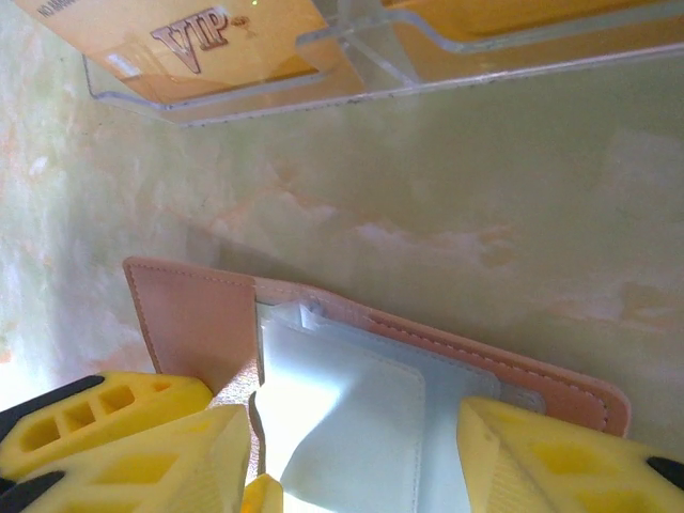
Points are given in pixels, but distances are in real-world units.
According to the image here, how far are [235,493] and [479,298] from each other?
6.8cm

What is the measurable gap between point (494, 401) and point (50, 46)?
0.259 meters

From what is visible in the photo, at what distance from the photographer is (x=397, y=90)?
10.3cm

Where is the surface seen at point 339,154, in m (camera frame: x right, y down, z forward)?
(-0.002, -0.029, 0.116)

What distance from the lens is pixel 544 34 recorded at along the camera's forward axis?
0.075 metres

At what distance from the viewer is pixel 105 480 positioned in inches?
2.54

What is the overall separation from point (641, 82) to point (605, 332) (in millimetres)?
48

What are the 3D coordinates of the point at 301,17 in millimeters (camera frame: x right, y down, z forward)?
(-9, -51, 88)

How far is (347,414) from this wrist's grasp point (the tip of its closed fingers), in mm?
19

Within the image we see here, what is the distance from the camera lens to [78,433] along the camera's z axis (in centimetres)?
13.0

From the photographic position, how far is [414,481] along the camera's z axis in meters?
0.105

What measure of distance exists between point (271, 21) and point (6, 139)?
0.268 m

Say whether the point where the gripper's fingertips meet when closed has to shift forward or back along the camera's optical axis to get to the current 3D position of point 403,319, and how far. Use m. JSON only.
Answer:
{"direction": "forward", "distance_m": 0.018}

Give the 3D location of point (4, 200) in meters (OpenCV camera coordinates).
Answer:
(-0.236, -0.039, 0.286)

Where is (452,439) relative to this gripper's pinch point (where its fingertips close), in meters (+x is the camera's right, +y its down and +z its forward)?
(0.024, 0.008, 0.007)

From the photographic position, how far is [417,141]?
102mm

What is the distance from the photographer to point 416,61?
0.091 metres

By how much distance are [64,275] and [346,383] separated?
0.215m

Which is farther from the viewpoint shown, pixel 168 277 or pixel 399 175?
pixel 168 277

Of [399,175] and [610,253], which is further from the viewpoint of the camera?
[399,175]

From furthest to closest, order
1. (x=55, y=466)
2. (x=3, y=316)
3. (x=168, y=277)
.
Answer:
(x=3, y=316)
(x=168, y=277)
(x=55, y=466)

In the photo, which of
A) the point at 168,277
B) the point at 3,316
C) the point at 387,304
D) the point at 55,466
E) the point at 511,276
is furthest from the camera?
the point at 3,316

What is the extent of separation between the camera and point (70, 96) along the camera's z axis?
0.206 m

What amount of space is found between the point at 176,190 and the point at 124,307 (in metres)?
0.078

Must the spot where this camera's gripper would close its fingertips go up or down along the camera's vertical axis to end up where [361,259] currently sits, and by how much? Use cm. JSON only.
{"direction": "up", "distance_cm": 3.6}

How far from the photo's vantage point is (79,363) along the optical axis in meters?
0.251

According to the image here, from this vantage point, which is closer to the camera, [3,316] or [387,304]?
[387,304]
